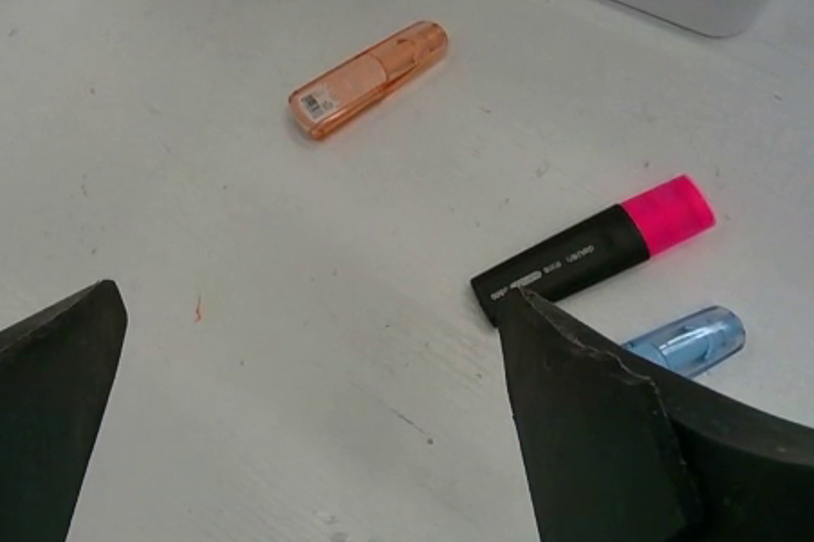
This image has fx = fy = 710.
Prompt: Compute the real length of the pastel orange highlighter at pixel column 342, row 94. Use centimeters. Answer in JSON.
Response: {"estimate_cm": 8.6}

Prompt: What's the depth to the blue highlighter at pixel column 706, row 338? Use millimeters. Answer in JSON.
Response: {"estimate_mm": 285}

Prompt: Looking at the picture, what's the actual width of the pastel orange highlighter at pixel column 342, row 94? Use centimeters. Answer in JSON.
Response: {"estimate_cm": 2.4}

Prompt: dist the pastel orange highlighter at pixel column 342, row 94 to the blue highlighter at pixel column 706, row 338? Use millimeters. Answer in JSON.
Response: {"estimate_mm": 191}

